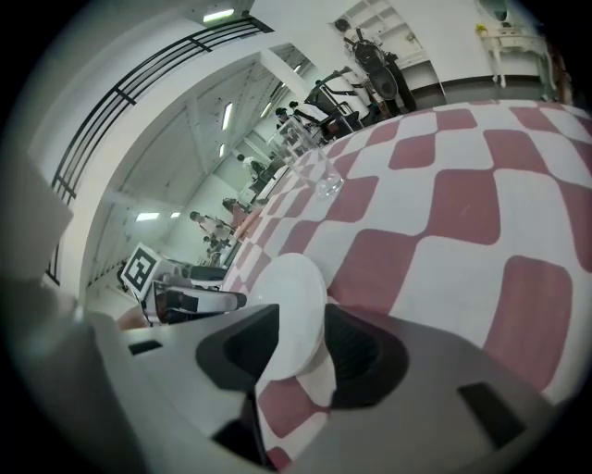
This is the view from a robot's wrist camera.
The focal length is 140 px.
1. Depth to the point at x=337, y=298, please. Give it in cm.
It's 13 cm away.
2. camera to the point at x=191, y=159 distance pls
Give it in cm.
About 321 cm from the camera.
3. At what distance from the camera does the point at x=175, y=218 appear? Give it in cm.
Around 377 cm.
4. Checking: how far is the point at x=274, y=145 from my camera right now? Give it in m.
0.18 m, roughly.
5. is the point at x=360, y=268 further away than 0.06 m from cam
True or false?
True
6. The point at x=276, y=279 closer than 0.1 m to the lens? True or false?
False
